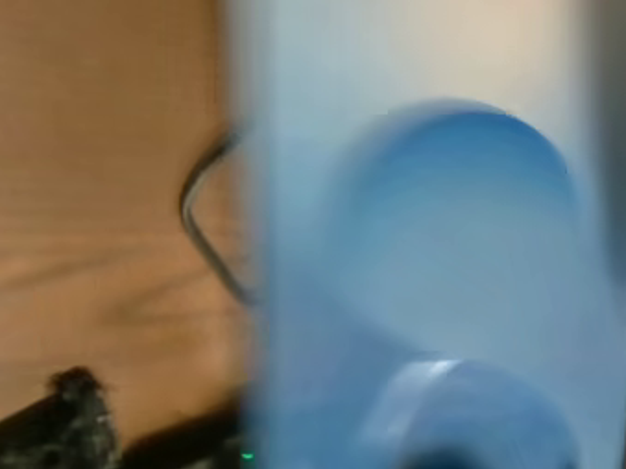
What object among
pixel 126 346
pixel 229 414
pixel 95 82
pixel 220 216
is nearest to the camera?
pixel 95 82

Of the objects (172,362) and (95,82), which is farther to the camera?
(172,362)

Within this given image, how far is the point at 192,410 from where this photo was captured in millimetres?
474

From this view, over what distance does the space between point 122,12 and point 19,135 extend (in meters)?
0.05

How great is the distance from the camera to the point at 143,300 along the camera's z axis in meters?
0.32

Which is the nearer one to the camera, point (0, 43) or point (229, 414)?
point (0, 43)

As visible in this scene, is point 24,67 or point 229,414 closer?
point 24,67

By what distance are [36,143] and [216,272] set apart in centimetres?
14.8

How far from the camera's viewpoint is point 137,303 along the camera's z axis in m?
0.32

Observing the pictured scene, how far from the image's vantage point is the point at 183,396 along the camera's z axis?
0.44 meters

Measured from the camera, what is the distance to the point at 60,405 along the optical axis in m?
0.09

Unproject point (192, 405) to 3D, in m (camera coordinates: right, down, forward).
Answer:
(-0.087, 0.127, 0.467)

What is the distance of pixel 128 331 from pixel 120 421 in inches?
4.14

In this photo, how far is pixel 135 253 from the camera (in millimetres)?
293

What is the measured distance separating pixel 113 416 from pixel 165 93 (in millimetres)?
245

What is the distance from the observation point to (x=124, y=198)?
261 millimetres

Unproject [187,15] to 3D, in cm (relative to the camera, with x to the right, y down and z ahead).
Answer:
(-4.3, -7.6, 21.2)

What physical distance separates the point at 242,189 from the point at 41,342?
116 millimetres

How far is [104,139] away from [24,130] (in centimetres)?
2.8

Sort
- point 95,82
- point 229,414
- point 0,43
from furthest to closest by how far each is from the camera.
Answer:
point 229,414
point 95,82
point 0,43

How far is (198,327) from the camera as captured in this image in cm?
38.3

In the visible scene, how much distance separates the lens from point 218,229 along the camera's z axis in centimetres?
31.8

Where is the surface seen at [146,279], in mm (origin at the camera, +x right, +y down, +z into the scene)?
(-81, 22, 313)
